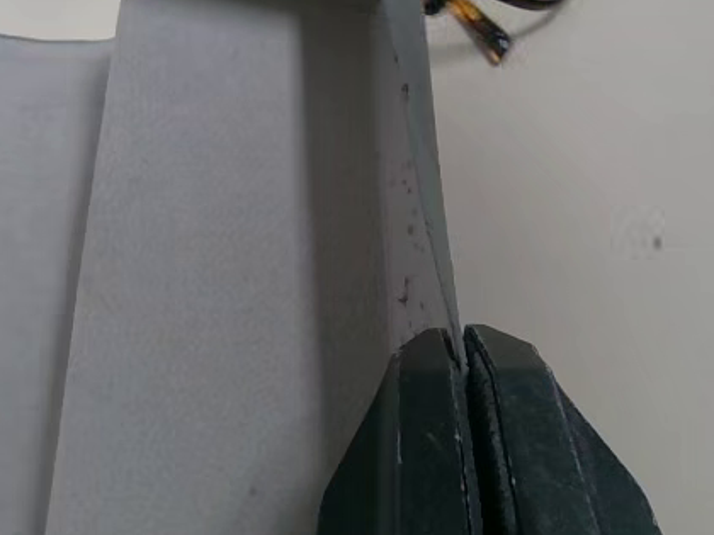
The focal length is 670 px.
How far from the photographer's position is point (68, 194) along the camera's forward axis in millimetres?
124

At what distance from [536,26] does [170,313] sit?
0.121 meters

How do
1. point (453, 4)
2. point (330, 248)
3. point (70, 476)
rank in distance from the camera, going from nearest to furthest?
1. point (70, 476)
2. point (330, 248)
3. point (453, 4)

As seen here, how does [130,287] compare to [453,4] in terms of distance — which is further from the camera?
[453,4]

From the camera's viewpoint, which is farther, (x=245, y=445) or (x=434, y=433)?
(x=245, y=445)

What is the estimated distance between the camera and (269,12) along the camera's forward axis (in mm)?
147

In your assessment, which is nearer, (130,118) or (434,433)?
(434,433)

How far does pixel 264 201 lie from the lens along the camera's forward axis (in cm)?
12.1

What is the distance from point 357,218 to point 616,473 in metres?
0.072

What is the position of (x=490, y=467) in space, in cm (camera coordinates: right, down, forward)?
(1.3, 2.0, 6.5)

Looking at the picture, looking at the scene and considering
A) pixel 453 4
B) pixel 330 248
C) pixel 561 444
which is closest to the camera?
pixel 561 444

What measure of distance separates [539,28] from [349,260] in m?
0.093

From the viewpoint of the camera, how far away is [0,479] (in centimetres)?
9.7

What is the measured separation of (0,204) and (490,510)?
0.345 feet

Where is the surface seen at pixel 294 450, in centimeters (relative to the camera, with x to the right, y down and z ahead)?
(-0.9, 2.8, 9.9)

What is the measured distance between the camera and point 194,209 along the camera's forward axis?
11.9cm

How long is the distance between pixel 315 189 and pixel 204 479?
55mm

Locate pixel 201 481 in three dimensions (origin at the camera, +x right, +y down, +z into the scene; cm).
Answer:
(-2.2, 3.1, 9.5)

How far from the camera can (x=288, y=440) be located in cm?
10.0

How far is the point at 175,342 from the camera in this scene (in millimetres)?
107

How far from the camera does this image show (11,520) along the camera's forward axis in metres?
0.094

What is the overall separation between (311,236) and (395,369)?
0.045 m

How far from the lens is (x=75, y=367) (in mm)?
106
